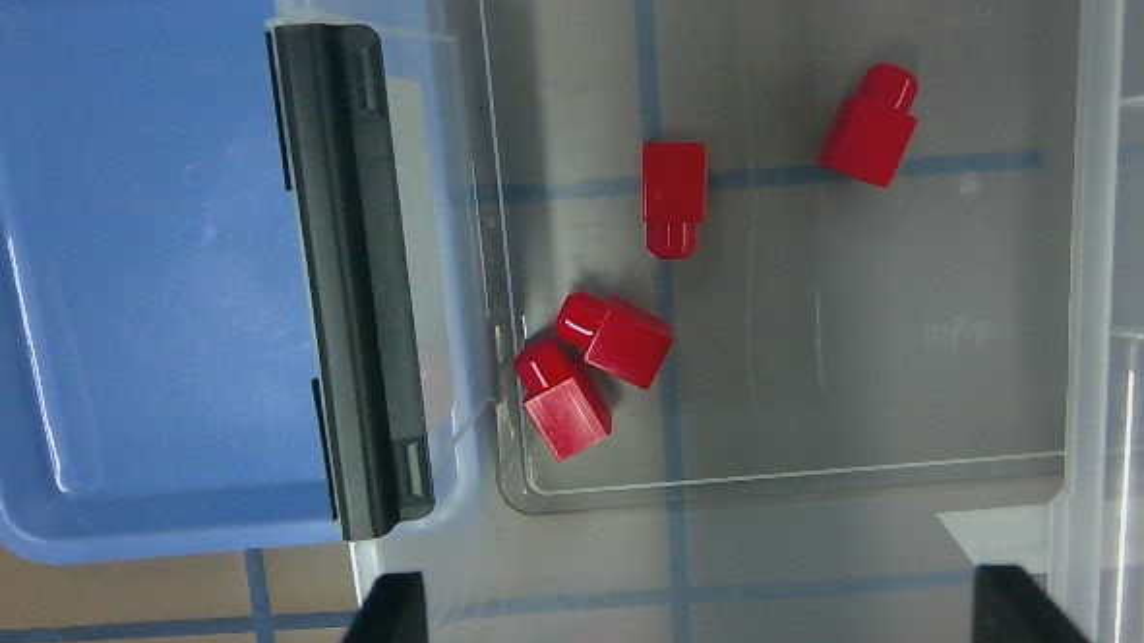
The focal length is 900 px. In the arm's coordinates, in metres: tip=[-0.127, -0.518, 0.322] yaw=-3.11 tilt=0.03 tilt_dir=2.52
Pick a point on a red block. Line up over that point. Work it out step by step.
Red block: at (626, 339)
Where the gripper would land: (640, 297)
Offset right in the image ≈ -0.008 m
Offset up in the image ≈ -0.015 m
Image right, in the arm's axes = (cos(yaw), sin(yaw)) = (cos(-3.11), sin(-3.11)) = (-1.000, -0.032)
Image up, in the arm's axes = (-sin(yaw), cos(yaw)) = (0.032, -1.000)
Move = offset right * image right + offset up * image up = -0.008 * (-1.000, -0.032) + (-0.015) * (0.032, -1.000) = (0.008, 0.015) m
Goal = tip + move = (-0.127, -0.518) + (0.008, 0.015) = (-0.119, -0.503) m
Distance to move = sqrt(0.008^2 + 0.015^2) = 0.017 m
Lined up already (within 0.02 m)? 0.017 < 0.02, so yes
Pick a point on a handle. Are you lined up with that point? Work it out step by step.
Handle: at (324, 66)
Where the gripper would land: (640, 297)
Offset right in the image ≈ -0.105 m
Offset up in the image ≈ 0.105 m
Image right, in the arm's axes = (cos(yaw), sin(yaw)) = (cos(-3.11), sin(-3.11)) = (-1.000, -0.032)
Image up, in the arm's axes = (-sin(yaw), cos(yaw)) = (0.032, -1.000)
Move = offset right * image right + offset up * image up = -0.105 * (-1.000, -0.032) + 0.105 * (0.032, -1.000) = (0.108, -0.102) m
Goal = tip + move = (-0.127, -0.518) + (0.108, -0.102) = (-0.019, -0.620) m
Distance to move = sqrt(0.108^2 + (-0.102)^2) = 0.149 m
Lined up (within 0.02 m)? 0.149 >= 0.02, so no
